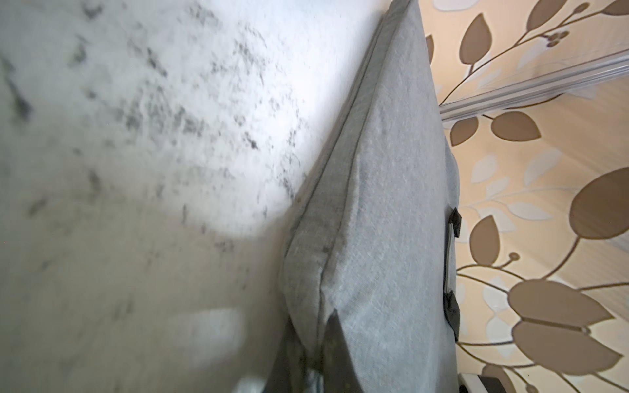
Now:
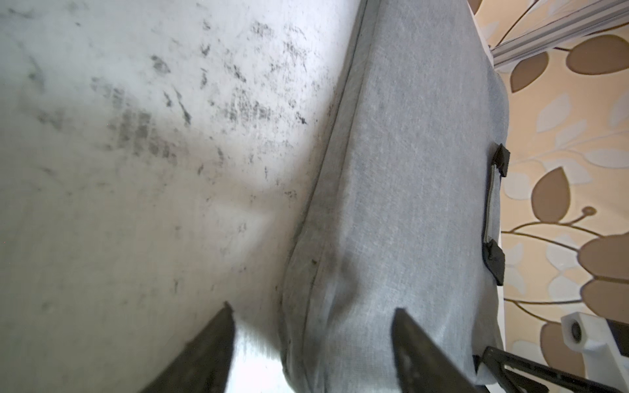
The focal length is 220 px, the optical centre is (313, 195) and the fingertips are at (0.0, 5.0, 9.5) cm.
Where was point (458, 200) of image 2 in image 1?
[432, 243]
